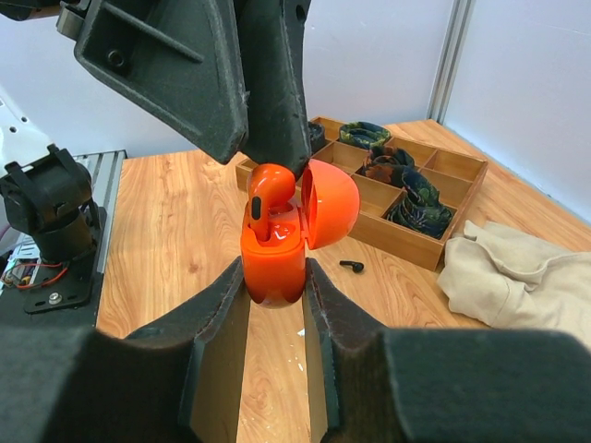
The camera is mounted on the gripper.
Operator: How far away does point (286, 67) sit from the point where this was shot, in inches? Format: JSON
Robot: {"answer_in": 5.3}
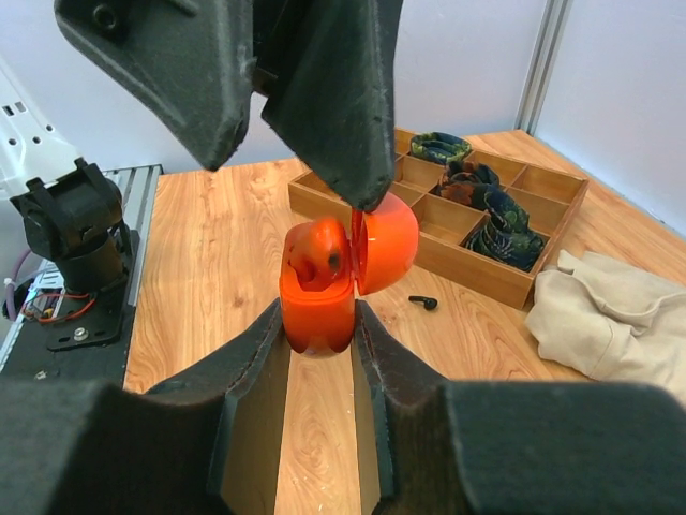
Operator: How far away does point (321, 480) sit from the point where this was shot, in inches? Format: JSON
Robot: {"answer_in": 12.9}
